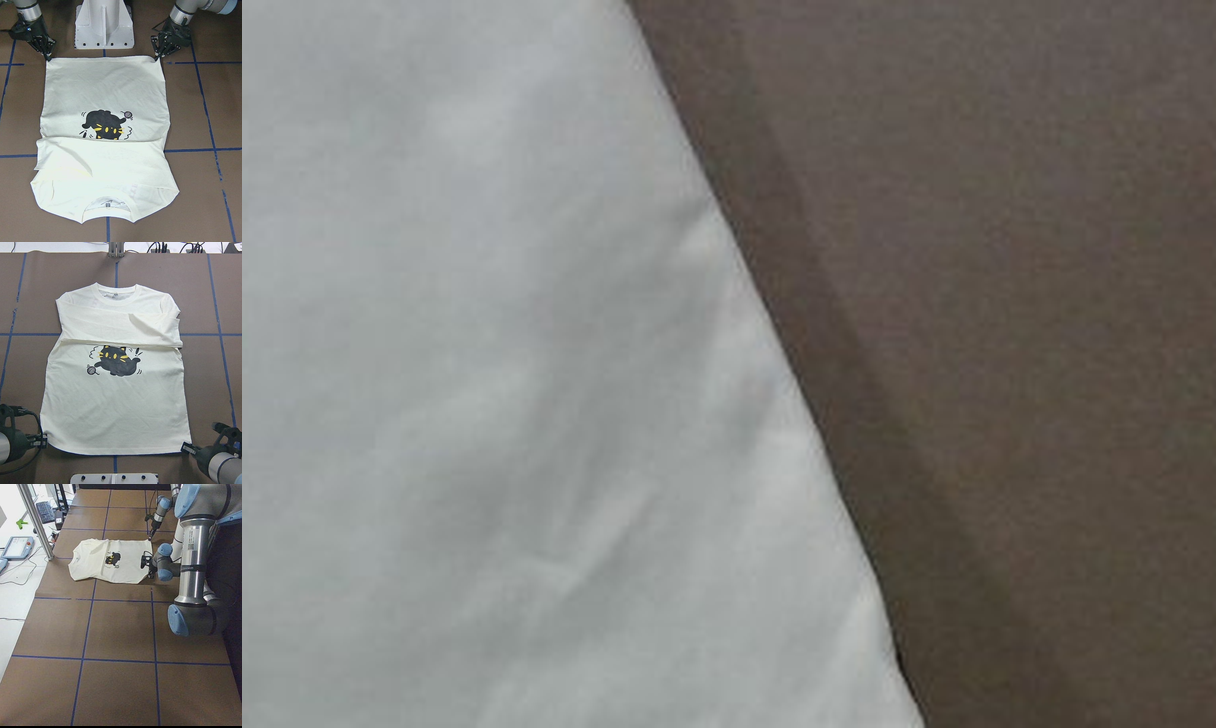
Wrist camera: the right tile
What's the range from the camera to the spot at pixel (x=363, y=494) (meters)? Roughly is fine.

0.21

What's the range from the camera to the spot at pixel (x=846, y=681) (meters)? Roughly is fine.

0.18

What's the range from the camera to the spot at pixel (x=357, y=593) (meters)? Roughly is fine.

0.21

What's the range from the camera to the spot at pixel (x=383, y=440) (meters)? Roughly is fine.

0.21

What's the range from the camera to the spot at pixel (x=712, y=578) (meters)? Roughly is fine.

0.19

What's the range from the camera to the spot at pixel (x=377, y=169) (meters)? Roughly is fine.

0.21

